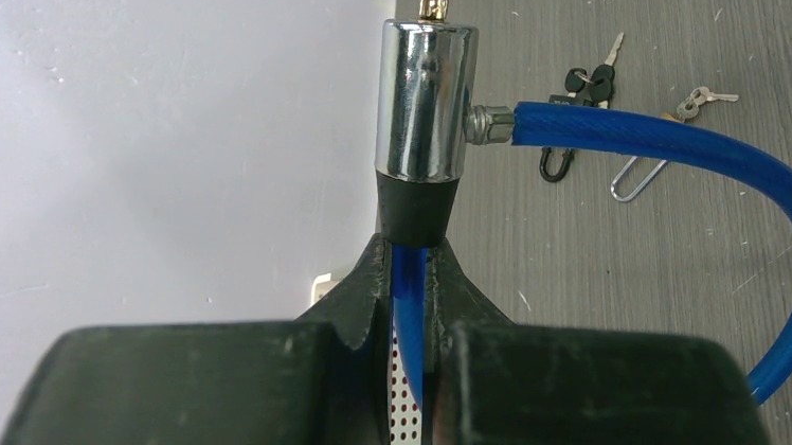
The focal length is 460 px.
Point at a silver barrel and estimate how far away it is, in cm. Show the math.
Location: (429, 52)
Edges: (421, 181), (431, 22)
Size in pixels = √((431 - 421)² + (181 - 22)²) = 159 px
True size ≈ 3.8 cm
Distance from the camera = focal length · true size / size in pixels = 460 · 3.8 / 159 = 11.0 cm
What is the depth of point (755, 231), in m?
0.303
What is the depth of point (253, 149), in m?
0.698
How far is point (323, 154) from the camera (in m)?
0.759
